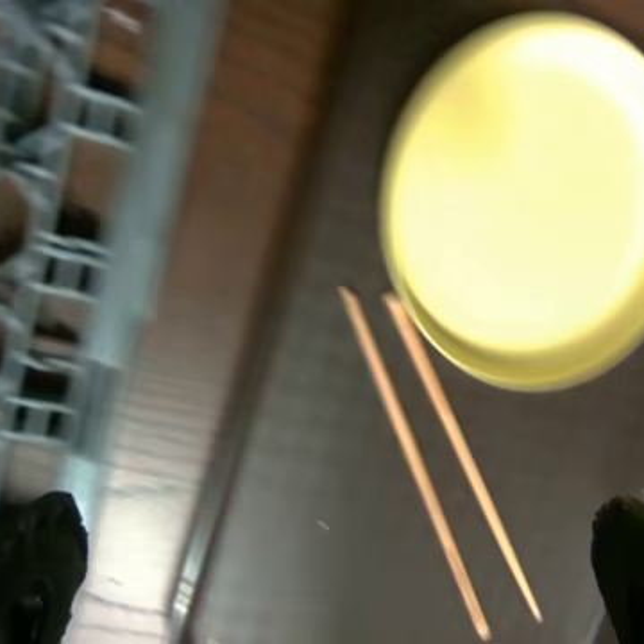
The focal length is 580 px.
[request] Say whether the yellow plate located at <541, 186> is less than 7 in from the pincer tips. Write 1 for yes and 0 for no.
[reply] 0
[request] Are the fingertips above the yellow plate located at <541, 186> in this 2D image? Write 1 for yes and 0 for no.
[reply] 0
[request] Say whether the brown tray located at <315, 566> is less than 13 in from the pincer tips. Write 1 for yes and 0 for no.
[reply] 1
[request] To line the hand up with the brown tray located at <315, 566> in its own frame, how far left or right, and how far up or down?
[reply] 0.4 in left / 7.6 in down
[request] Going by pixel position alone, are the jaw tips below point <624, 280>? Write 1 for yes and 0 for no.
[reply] 1
